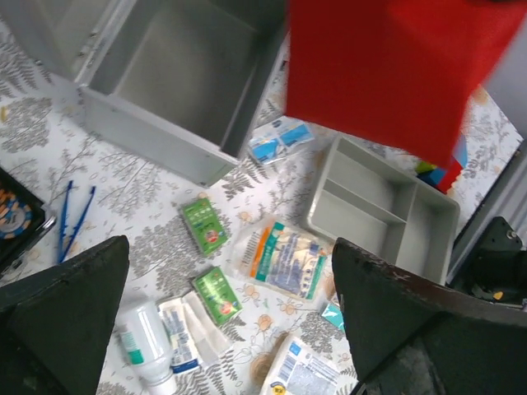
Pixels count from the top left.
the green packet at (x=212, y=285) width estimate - 4 cm
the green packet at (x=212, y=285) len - 6 cm
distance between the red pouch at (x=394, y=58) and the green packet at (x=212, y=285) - 31 cm
